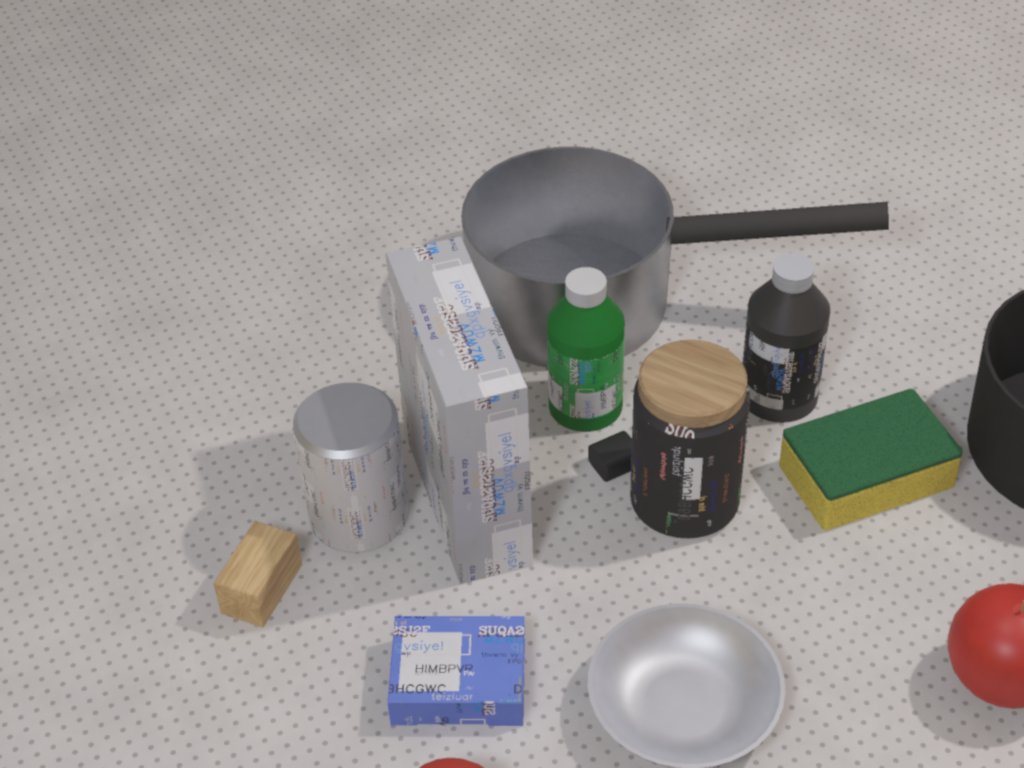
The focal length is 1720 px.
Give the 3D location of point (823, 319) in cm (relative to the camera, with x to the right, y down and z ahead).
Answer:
(23.1, -4.8, 128.1)

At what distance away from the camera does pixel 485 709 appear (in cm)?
114.1

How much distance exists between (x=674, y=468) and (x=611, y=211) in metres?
0.337

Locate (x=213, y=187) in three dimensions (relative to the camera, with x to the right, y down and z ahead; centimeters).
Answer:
(-27.1, -17.8, 156.4)

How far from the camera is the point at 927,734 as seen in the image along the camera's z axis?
1141 millimetres

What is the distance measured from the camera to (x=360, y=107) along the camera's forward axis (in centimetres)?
164.2

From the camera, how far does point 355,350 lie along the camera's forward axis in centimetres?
141.1

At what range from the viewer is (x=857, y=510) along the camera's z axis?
1259 mm

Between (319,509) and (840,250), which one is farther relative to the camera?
(840,250)

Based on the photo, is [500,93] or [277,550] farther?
[500,93]

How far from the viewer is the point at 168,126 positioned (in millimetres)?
1629

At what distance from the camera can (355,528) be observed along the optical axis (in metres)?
1.238

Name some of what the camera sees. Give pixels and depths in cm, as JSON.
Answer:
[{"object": "jar", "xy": [688, 438], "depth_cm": 117.9}, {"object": "block", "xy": [258, 574], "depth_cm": 120.3}]

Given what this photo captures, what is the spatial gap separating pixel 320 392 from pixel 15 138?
570 mm

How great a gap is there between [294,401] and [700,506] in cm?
34.7

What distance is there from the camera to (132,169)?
5.201 ft

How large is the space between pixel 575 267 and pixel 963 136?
0.400 m

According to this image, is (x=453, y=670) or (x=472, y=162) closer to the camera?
(x=453, y=670)
